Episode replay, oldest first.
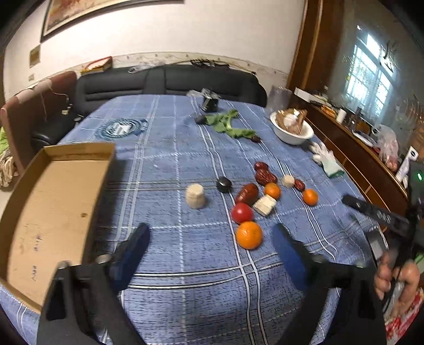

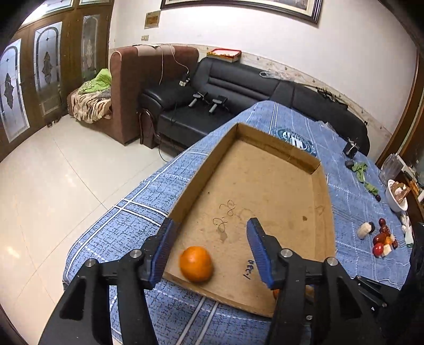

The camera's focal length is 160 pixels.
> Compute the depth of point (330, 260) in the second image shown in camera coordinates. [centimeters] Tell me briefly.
Looks like 6.1 centimetres.
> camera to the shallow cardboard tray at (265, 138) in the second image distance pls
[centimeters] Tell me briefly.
Close to 31.3 centimetres.
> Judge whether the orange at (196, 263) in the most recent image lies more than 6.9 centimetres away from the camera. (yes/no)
yes
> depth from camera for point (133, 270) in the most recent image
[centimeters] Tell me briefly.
That's 6.2 centimetres.
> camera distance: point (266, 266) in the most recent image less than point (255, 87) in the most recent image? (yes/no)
yes
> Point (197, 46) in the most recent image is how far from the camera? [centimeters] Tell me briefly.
Estimated at 140.8 centimetres.
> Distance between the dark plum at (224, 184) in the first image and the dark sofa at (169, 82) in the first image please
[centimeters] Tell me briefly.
That's roughly 121.9 centimetres.
